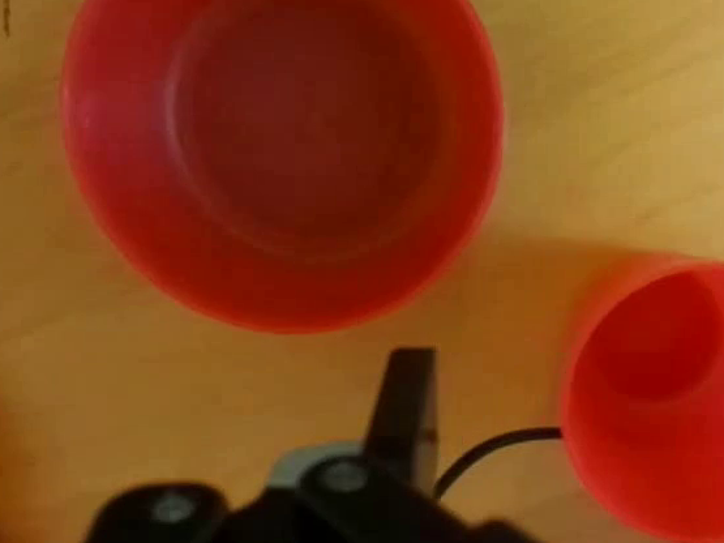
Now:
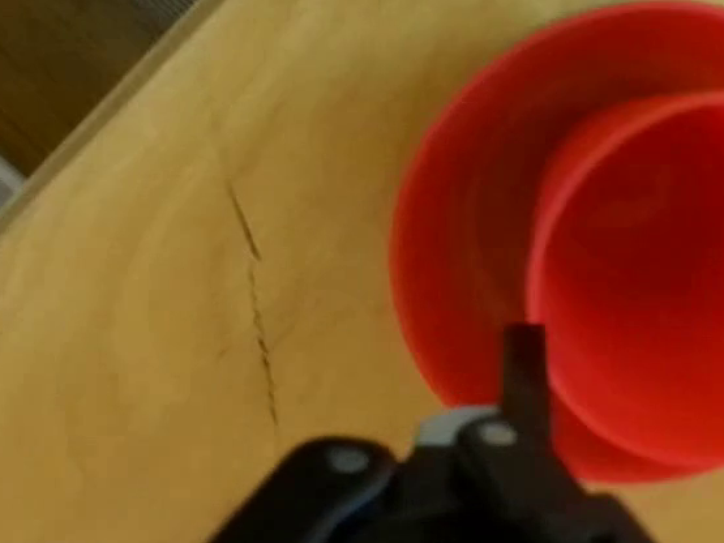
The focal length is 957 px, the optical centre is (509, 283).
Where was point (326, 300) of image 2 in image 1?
[51, 97]
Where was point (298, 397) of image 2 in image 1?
out of view
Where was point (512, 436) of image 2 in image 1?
on the gripper
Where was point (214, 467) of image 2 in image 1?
out of view
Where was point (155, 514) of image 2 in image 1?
out of view
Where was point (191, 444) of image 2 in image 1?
out of view
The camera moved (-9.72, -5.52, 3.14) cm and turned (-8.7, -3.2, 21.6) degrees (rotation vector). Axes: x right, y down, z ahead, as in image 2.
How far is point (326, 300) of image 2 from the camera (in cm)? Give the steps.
In image 1: (51, 97)
Lens distortion: small
With the camera's turn undone = (51, 97) rotated by (8.7, 3.2, -21.6) degrees = (40, 127)
Disparity in x = 40 - 326 = -286 px
Pixels from centre = 40 - 509 = -469 px
Depth = (focal length * move right - pixels from centre * move ahead) / disparity = (957 * (-9.72) - (-469) * 3.14) / (-286) = (-9302.04 - (-1472.66)) / (-286) = -7829.38 / (-286) = 27.4 cm
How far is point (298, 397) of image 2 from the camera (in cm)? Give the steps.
In image 1: out of view, so can't triangulate
Depth by eye ~ 28.4 cm
